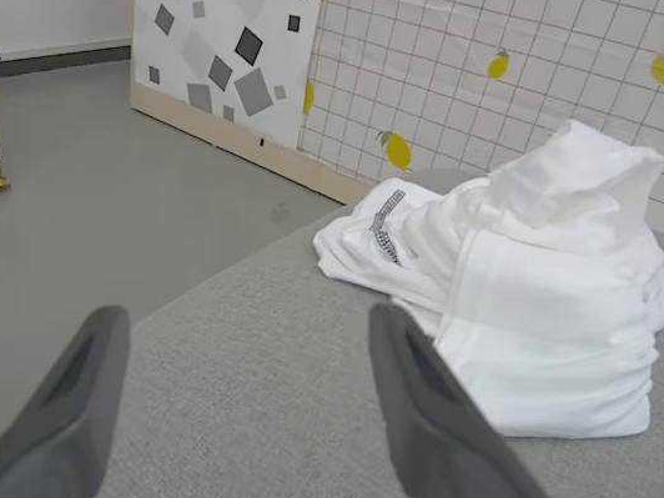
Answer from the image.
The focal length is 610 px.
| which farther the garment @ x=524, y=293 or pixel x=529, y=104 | pixel x=529, y=104 |
